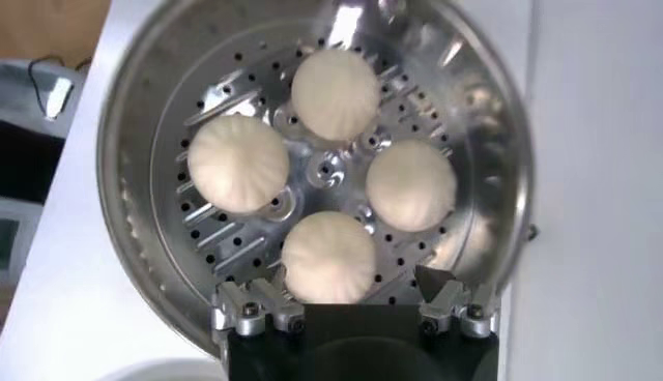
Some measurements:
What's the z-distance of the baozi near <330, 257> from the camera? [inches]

9.6 in.

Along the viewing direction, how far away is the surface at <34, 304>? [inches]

I'd estimate 14.5 in.

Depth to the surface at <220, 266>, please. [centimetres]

Roughly 27.3 cm.

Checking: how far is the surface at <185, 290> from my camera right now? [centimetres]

24.9 cm.

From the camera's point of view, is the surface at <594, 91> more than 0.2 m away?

yes

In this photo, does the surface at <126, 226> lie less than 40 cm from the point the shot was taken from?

yes

